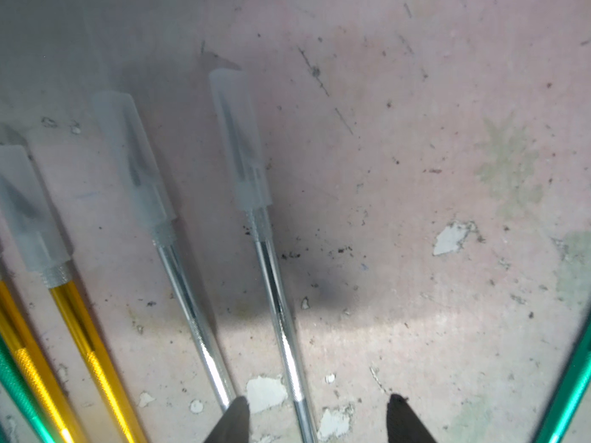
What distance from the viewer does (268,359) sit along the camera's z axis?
0.382 feet

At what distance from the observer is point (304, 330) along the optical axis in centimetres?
11.3

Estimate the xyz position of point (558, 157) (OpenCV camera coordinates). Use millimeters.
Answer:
(91, -21, 93)

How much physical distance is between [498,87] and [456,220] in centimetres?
4.2

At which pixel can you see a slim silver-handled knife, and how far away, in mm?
(277, 314), 110 mm

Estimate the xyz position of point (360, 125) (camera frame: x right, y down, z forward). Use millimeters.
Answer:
(22, -29, 95)

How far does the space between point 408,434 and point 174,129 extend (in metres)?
0.109

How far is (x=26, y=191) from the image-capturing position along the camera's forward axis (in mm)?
106

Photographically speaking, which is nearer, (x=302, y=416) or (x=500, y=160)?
(x=500, y=160)

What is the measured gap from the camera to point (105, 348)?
11.8 cm

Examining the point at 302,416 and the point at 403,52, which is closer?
the point at 403,52

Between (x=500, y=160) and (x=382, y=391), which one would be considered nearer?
(x=500, y=160)

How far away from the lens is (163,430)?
0.411 feet

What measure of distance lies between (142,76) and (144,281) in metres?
0.066

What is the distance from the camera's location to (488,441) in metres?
0.121

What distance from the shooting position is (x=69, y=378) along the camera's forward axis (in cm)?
12.3

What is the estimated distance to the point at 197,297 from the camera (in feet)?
0.362

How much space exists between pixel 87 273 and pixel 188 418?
0.070m
